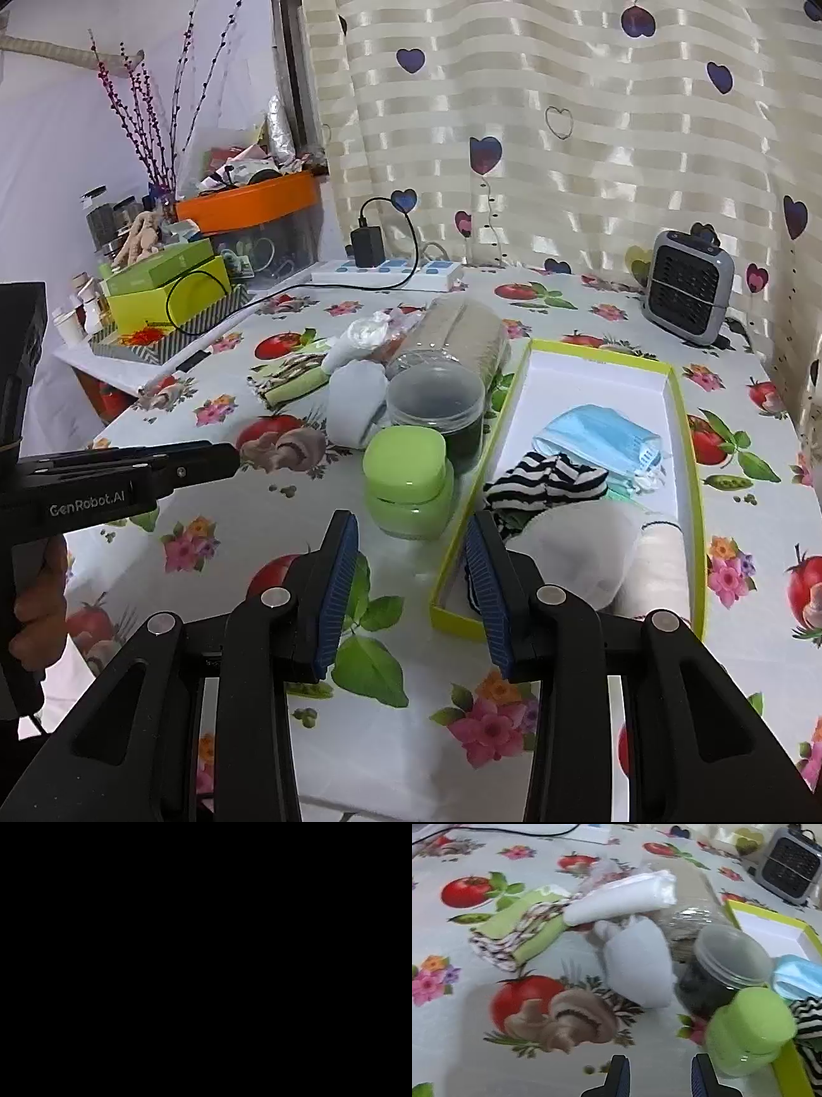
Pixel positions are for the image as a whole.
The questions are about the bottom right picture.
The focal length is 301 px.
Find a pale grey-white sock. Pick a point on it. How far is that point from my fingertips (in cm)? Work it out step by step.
Where the fingertips would meet: pixel (657, 1064), depth ~ 13.1 cm
Pale grey-white sock: pixel (639, 963), depth ~ 23.2 cm
Ahead = object depth - fingertip depth = 23.2 - 13.1 = 10.1 cm
Right of the fingertips ~ -1.4 cm
Down from the fingertips ~ -5.3 cm
Straight-line distance = sqrt(ahead**2 + right**2 + down**2) = sqrt(10.1**2 + (-1.4)**2 + (-5.3)**2) = 11.5 cm
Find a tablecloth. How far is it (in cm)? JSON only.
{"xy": [415, 1054], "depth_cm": 15.7}
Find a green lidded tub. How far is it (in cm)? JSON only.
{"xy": [749, 1033], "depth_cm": 19.2}
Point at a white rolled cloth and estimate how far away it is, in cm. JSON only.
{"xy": [624, 900], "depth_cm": 23.4}
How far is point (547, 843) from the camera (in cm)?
41.4
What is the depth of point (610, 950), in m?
0.23
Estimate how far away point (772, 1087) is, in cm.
23.4
